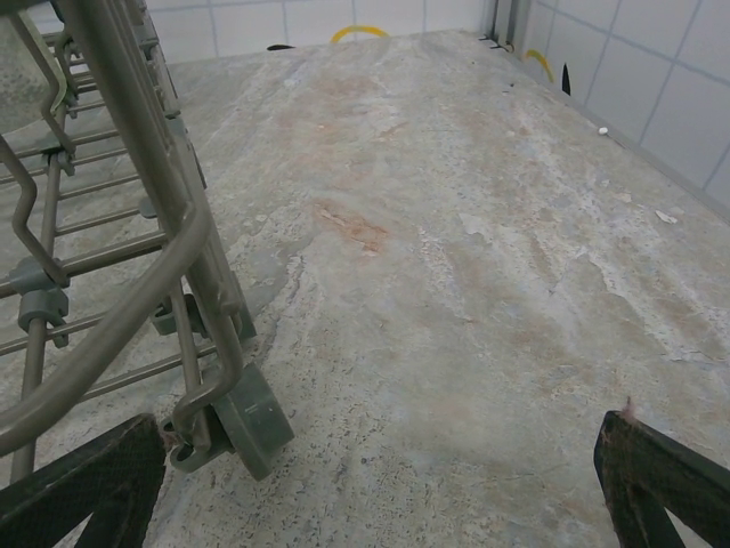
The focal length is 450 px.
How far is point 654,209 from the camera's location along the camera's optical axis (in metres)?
0.23

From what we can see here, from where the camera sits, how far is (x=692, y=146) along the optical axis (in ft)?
1.02

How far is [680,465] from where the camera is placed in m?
0.07

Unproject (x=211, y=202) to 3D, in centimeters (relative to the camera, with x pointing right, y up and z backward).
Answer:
(-8.8, 4.0, -25.0)

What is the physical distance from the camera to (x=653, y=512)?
3.17 inches

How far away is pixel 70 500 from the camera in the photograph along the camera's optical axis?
0.222 feet

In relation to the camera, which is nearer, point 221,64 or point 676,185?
point 676,185

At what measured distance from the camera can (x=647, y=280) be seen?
0.636 feet

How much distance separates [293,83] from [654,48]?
279 mm

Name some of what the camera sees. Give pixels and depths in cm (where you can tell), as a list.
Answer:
- tabletop [478, 228]: 22.4 cm
- rack wheel [244, 424]

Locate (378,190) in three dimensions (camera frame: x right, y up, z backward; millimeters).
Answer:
(5, 48, -253)

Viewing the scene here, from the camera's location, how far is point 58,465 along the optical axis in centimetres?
7.0

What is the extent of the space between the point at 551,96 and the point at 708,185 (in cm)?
12.5

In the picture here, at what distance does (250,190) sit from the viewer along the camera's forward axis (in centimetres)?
25.8

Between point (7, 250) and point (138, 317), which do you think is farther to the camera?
point (7, 250)

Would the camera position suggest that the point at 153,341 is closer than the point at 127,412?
No

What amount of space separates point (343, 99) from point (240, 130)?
85mm

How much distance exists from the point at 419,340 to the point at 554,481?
2.61 inches
